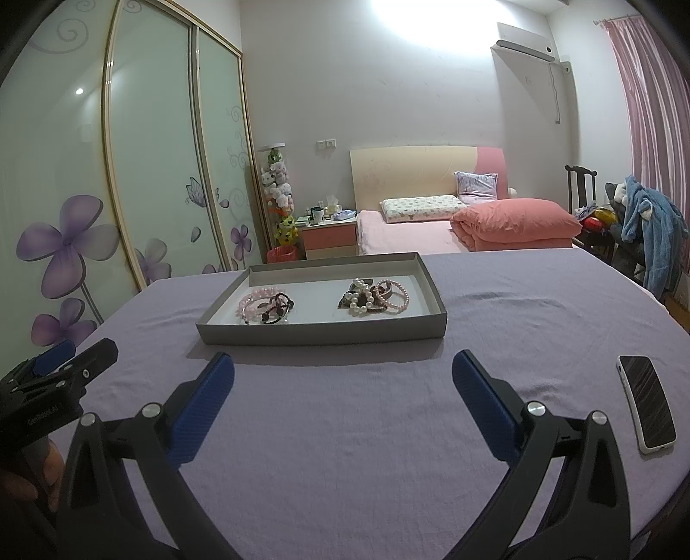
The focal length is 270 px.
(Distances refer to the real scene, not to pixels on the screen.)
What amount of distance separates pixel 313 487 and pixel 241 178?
2.198 m

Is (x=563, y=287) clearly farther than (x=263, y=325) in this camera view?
Yes

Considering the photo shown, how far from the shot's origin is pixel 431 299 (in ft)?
1.165

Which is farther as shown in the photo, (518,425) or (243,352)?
(243,352)

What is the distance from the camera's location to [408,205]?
1.909 meters

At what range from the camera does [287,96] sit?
75.04 inches

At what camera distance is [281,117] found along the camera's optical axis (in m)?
1.992

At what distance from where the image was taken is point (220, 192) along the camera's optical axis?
1.605 m

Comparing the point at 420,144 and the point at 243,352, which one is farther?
the point at 420,144

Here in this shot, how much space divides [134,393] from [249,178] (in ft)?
7.232

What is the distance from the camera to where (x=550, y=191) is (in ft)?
6.789

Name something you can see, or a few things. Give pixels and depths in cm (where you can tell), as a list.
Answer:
- blue robe (651, 233)
- shallow grey tray (319, 335): 29.9 cm
- phone (647, 403)

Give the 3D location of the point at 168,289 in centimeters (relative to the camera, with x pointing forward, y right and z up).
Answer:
(53.5, -42.1, -2.1)

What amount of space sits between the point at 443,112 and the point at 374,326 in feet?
7.872

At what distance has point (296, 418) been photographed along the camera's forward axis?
215 millimetres

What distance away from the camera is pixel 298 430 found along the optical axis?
0.665 ft

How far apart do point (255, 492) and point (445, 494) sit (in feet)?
0.458

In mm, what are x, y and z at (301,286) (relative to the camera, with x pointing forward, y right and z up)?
(460, -75, -10)
